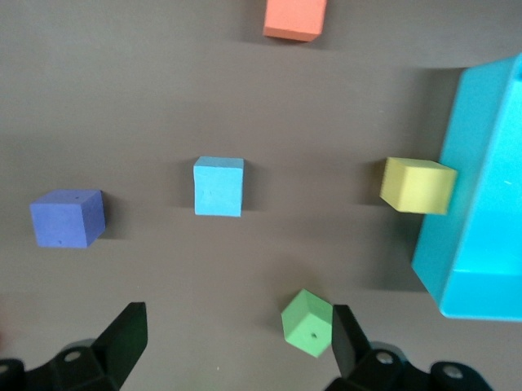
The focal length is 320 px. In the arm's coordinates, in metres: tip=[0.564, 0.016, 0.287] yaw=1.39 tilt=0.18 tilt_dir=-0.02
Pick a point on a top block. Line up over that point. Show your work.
Top block: at (290, 19)
Where the gripper would land: (246, 178)
Gap right in the picture ≈ 0.050 m
Gap up in the picture ≈ 0.188 m
Picture right, in the arm's axes = (cos(yaw), sin(yaw)) = (cos(1.39), sin(1.39)) = (0.180, 0.984)
Picture up, in the arm's axes = (-sin(yaw), cos(yaw)) = (-0.984, 0.180)
Move = gap right · picture right + gap up · picture up = 0.050 · (0.180, 0.984) + 0.188 · (-0.984, 0.180) = (-0.176, 0.083) m
New position = tip + move = (0.564, 0.016) + (-0.176, 0.083) = (0.388, 0.099) m
Length of the move = √((-0.176)² + 0.083²) = 0.195 m
Lined up before moving (within 0.02 m)? 0.195 ≥ 0.02, so no
